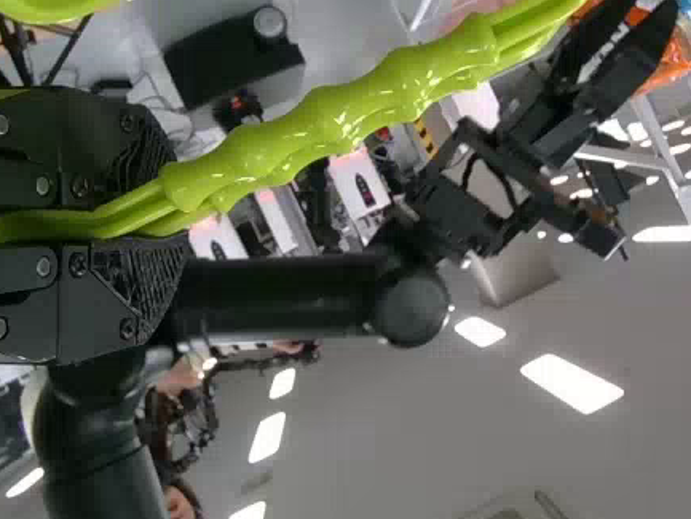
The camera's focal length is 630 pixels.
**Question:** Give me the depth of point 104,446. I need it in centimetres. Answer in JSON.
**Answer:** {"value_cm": 50.5}

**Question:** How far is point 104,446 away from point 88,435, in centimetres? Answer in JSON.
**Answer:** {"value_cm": 1.5}

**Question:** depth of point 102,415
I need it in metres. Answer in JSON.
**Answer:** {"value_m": 0.501}

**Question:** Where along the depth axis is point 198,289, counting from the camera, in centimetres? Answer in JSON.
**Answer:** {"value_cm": 54.2}

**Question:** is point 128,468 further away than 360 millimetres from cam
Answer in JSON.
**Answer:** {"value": true}

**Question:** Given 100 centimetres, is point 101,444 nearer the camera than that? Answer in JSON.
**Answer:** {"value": true}

